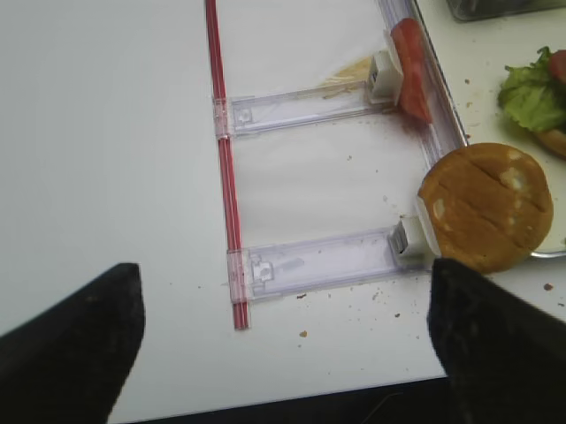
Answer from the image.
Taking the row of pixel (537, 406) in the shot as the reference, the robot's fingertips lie above it.
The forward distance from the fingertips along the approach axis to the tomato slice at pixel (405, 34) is 0.251 meters.
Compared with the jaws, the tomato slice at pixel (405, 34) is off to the right.
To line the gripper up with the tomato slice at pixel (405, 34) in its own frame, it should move 0.094 meters right and 0.060 meters up.
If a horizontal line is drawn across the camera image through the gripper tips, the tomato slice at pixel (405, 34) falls above it.
